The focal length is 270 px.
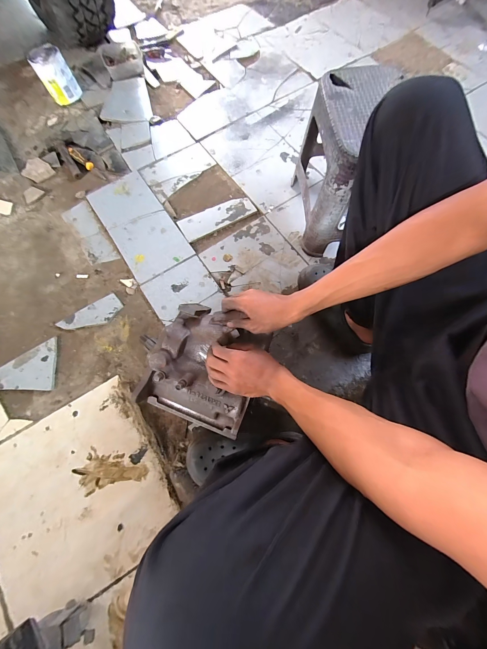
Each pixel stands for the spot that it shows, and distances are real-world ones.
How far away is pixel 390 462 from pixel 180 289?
65.6 centimetres

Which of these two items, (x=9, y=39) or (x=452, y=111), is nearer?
(x=452, y=111)

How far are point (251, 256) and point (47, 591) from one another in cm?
91.1

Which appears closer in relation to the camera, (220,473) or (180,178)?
(220,473)

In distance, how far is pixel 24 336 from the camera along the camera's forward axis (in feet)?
2.42

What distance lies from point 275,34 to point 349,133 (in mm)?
1040

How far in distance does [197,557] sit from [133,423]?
55.5 centimetres

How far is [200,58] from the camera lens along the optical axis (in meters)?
1.09

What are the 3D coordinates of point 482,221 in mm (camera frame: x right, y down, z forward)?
(249, -107, 277)

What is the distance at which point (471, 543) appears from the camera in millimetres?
160

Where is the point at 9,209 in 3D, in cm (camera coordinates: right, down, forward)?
(-76.3, -37.3, 86.5)

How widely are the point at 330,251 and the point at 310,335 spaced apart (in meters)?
0.27

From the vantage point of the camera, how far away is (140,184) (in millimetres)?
884

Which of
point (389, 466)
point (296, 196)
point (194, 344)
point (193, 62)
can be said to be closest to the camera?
point (389, 466)

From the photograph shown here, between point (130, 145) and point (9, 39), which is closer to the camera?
point (130, 145)

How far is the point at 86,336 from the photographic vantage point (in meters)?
0.73

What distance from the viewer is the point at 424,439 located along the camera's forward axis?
0.737 ft

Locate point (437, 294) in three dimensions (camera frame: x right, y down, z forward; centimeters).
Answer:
(28.6, -4.4, 39.1)

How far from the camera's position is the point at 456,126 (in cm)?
32.2

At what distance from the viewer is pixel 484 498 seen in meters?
0.16

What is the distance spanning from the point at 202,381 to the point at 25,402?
1.709ft

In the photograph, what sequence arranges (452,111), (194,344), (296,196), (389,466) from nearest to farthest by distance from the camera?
(389,466) → (452,111) → (194,344) → (296,196)

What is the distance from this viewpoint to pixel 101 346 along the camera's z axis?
2.362ft
